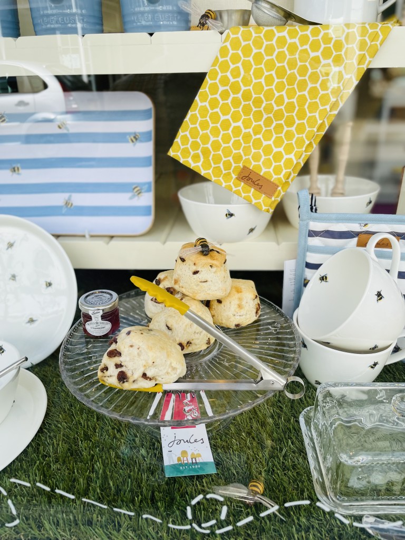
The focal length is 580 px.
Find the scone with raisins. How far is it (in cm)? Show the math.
Location: (141, 359)
Edge pixels: (100, 364), (182, 355)
Apparent size = sqrt((182 - 100)^2 + (364 - 355)^2) = 82 px
Actual size ≈ 8.7 cm
Depth = focal length * actual size / apparent size = 580 * 8.7 / 82 = 61.5 cm
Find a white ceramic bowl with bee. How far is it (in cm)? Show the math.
Location: (329, 203)
Edge pixels: (281, 200), (377, 193)
Apparent size = sqrt((377 - 281)^2 + (200 - 193)^2) = 96 px
Actual size ≈ 13.8 cm
Depth = focal length * actual size / apparent size = 580 * 13.8 / 96 = 83.4 cm
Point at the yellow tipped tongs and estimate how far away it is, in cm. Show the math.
Location: (213, 331)
Edge pixels: (131, 279), (294, 399)
Apparent size = sqrt((294 - 131)^2 + (399 - 279)^2) = 202 px
Actual size ≈ 21.6 cm
Depth = focal length * actual size / apparent size = 580 * 21.6 / 202 = 62.0 cm
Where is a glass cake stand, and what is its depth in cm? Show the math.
Location: (200, 365)
Edge pixels: (63, 378), (297, 356)
Apparent size = sqrt((297 - 63)^2 + (378 - 356)^2) = 235 px
Actual size ≈ 27.1 cm
Depth = focal length * actual size / apparent size = 580 * 27.1 / 235 = 66.9 cm
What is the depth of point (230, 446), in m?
0.662
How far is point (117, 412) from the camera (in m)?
0.605
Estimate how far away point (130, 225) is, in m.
0.859
